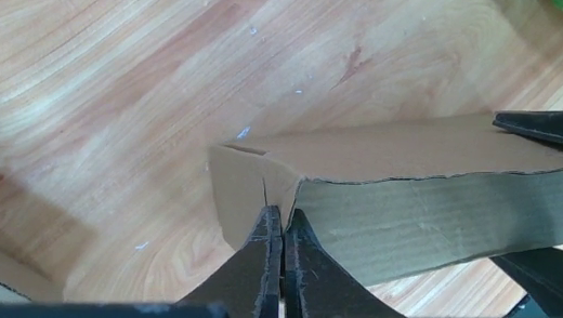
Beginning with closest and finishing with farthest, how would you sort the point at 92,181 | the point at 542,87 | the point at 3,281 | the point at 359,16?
1. the point at 3,281
2. the point at 92,181
3. the point at 359,16
4. the point at 542,87

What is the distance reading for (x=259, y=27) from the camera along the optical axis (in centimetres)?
24.8

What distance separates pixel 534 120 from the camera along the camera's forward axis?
17.9 cm

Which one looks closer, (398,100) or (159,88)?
(159,88)

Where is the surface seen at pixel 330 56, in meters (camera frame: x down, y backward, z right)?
(-0.057, -0.261, 0.028)

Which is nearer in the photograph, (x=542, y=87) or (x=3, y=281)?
(x=3, y=281)

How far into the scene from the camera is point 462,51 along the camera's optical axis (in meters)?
0.28

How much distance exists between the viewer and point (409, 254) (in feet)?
0.57

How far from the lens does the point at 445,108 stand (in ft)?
0.94

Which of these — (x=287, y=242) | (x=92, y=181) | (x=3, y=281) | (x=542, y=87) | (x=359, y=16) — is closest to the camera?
(x=287, y=242)

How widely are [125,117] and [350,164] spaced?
0.13 meters

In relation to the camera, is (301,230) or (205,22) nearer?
(301,230)

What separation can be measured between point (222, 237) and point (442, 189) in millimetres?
127

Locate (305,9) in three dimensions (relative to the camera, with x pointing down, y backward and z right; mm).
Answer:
(-81, -254, 13)

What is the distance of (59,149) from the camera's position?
22.8cm

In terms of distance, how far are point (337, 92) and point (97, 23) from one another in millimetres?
129

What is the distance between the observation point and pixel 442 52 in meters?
0.28

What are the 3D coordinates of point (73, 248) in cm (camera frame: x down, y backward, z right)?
(4.5, -23.4, -10.4)

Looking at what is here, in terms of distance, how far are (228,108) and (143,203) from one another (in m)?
0.07

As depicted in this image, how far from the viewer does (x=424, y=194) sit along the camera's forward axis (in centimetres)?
17.1

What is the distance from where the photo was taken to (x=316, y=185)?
14.7cm

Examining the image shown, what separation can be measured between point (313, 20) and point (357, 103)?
0.173ft

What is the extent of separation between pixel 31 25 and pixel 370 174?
0.18 metres
